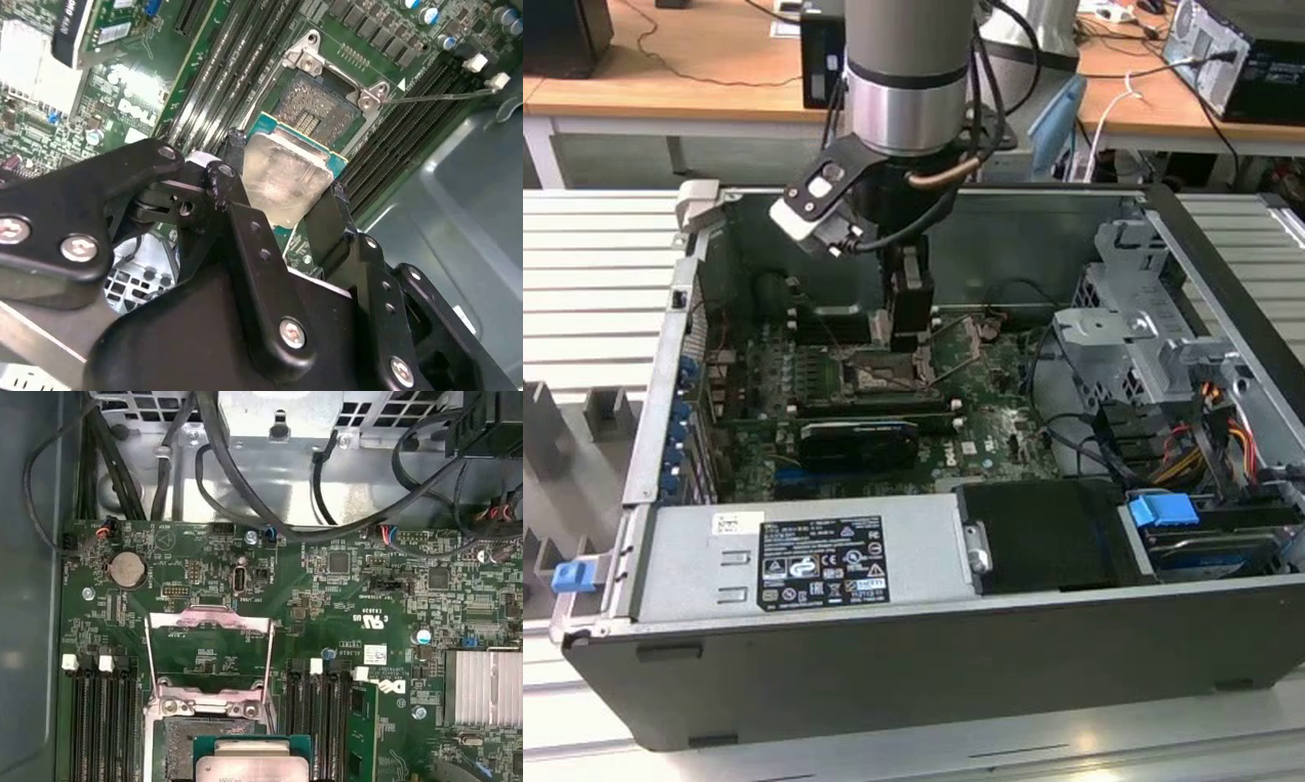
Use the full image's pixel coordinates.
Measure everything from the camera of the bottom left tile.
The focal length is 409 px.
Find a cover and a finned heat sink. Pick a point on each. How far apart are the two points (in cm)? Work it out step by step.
Cover: pixel (209, 620), depth: about 23.6 cm
Finned heat sink: pixel (488, 688), depth: about 22.1 cm
Gap across the image: about 15.8 cm
Depth gap = 23.6 - 22.1 = 1.5 cm
Distance = sqrt(gap across the image^2 + depth gap^2) = sqrt(15.8^2 + 1.5^2) = 15.9 cm
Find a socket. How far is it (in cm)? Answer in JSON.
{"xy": [172, 750], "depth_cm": 23.2}
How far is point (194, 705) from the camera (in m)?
0.23
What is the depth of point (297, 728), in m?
0.23
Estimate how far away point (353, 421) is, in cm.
23.8
